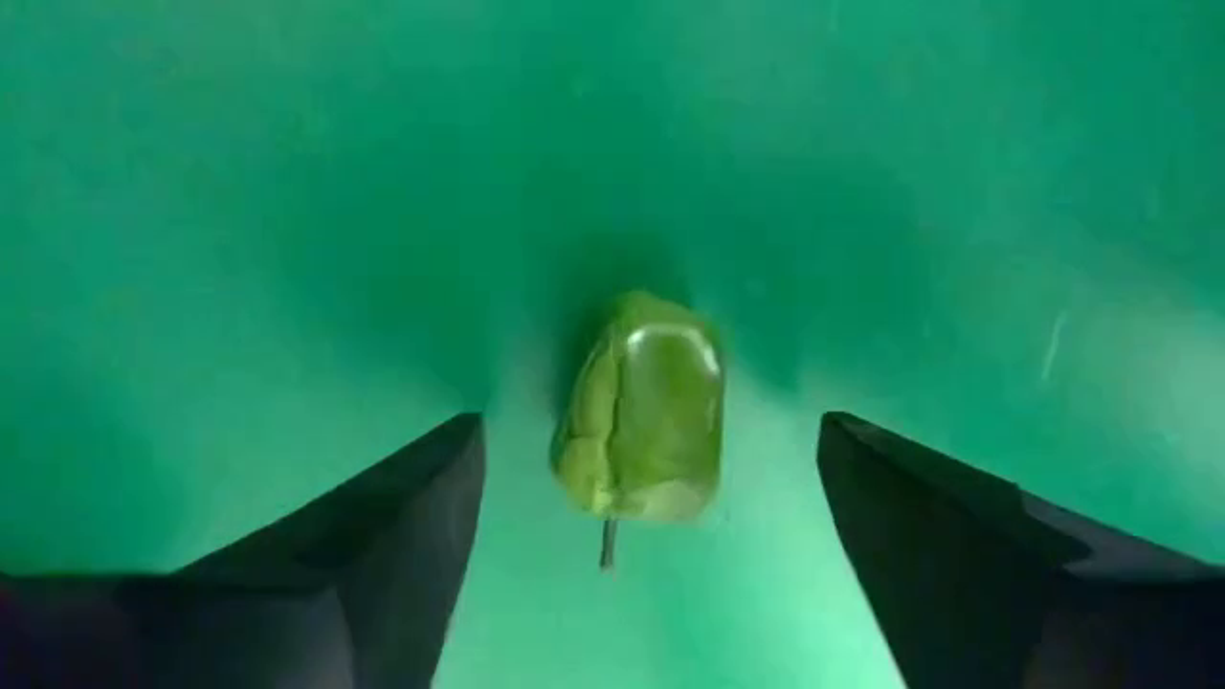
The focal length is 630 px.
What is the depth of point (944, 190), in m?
0.109
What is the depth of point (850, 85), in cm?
10.2
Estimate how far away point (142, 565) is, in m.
0.132
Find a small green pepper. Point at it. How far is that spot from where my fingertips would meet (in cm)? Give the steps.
Where the fingertips would meet: at (672, 450), depth ≈ 10.9 cm
Small green pepper: at (642, 425), depth ≈ 9.8 cm
Forward = object depth - fingertip depth = 9.8 - 10.9 = -1.1 cm
Right of the fingertips ≈ -0.6 cm
Down from the fingertips ≈ -0.6 cm
Distance = √(forward² + right² + down²) = √((-1.1)² + (-0.6)² + (-0.6)²) = 1.4 cm
